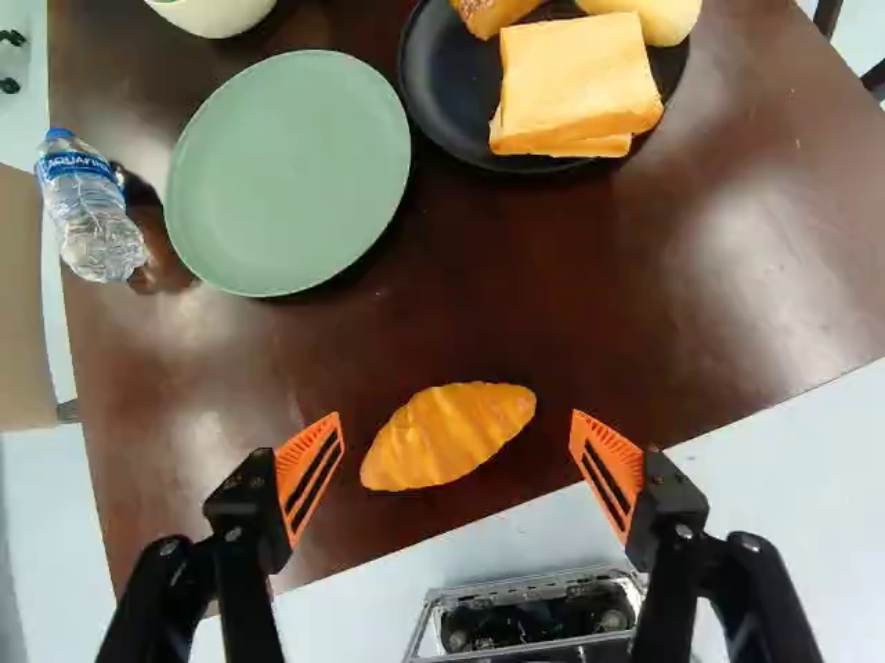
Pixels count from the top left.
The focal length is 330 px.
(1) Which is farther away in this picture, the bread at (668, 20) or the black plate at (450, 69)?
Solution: The black plate is further away.
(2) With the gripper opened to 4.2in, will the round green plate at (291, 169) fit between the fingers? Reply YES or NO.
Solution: NO.
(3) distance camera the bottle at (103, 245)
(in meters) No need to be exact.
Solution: 0.30m from the camera.
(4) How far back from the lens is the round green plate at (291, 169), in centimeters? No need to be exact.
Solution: Approximately 32cm.
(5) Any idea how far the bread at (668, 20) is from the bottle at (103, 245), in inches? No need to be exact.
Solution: Around 21in, point to point.
